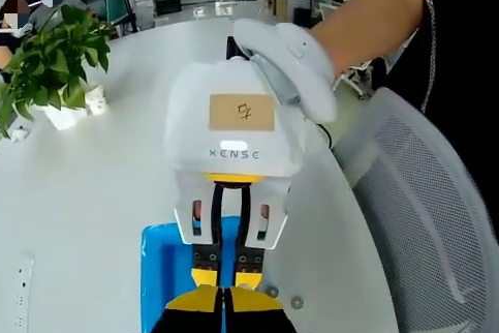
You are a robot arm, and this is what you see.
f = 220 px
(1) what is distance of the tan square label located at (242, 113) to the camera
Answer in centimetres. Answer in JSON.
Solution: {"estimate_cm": 8}
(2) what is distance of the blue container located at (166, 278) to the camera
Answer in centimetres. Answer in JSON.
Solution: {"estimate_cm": 25}
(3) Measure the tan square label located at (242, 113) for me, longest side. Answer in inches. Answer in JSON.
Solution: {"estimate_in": 1}
